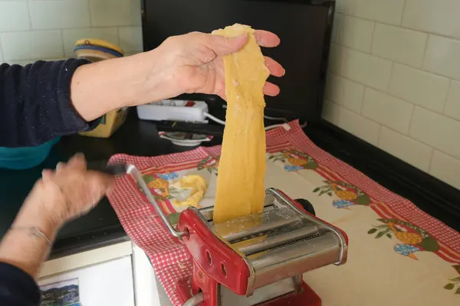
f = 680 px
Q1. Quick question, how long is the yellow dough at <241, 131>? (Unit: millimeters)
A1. About 286 millimeters.

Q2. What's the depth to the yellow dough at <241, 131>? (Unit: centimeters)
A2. About 100 centimeters.

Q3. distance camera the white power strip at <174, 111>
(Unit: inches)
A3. About 61 inches.

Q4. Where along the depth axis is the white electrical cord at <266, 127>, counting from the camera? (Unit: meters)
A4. About 1.54 meters.

